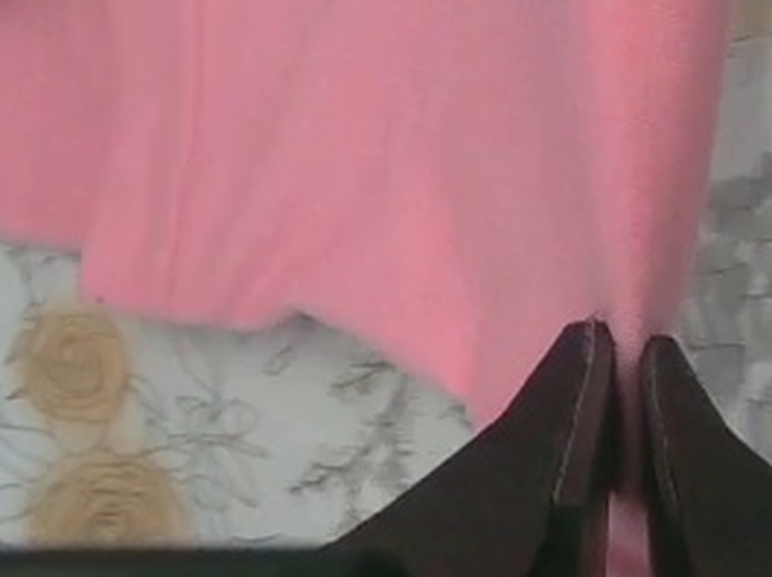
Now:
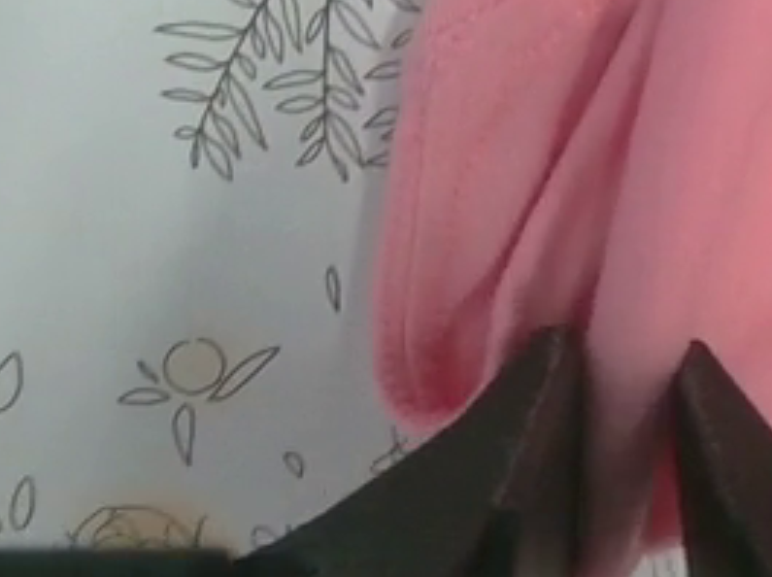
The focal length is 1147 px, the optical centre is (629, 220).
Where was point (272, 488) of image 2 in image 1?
out of view
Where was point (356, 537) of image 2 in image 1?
on the gripper
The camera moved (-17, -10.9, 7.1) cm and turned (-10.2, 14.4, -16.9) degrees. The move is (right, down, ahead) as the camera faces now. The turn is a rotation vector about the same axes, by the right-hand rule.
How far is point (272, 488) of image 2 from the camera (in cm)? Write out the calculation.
Same point in image 1: out of view, so can't triangulate
Depth by eye: about 15.4 cm
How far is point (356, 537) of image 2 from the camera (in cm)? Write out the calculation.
Same point in image 1: it moves with the camera, so can't triangulate
Depth by eye: about 8.0 cm
